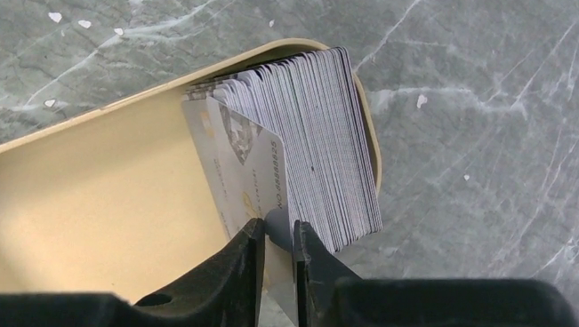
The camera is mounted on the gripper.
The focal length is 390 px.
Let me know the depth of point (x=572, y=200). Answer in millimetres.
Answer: 364 millimeters
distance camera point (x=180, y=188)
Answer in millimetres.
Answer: 190 millimeters
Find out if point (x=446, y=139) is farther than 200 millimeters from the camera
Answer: Yes
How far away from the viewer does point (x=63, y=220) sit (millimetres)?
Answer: 169 millimeters
